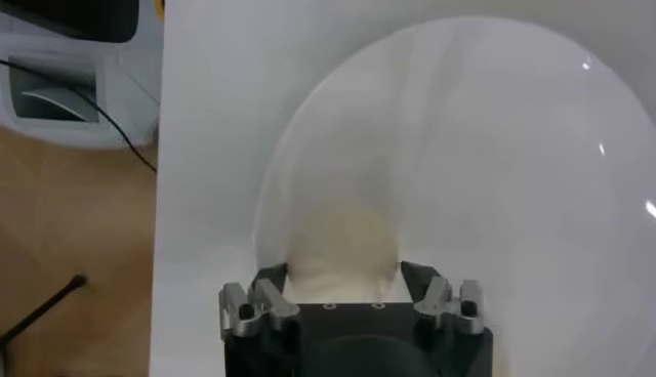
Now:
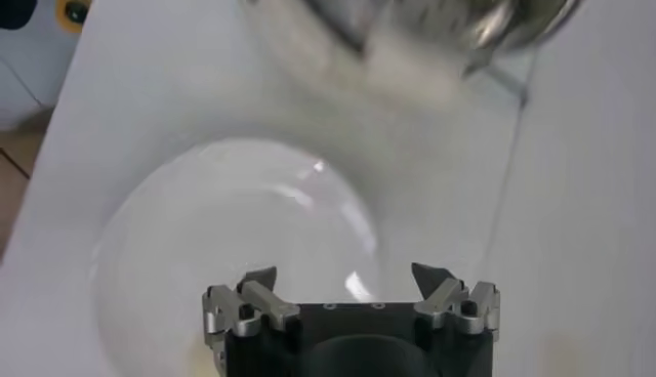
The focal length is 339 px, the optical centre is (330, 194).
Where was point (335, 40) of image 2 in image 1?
out of view
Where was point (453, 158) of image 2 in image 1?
out of view
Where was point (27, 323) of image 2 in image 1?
[197, 338]
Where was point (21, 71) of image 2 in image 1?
[142, 80]
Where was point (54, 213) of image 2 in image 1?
[193, 195]
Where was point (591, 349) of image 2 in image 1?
out of view
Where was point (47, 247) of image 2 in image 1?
[196, 240]
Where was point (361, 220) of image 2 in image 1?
[635, 123]
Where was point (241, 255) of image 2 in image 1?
[443, 213]
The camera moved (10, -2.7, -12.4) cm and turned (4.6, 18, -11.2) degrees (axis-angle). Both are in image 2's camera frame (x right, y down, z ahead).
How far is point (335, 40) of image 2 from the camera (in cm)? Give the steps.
Same point in image 1: out of view, so can't triangulate
Estimated depth ≈ 27.2 cm
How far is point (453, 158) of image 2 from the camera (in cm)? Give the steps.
Same point in image 1: out of view, so can't triangulate
Estimated depth ≈ 50.9 cm
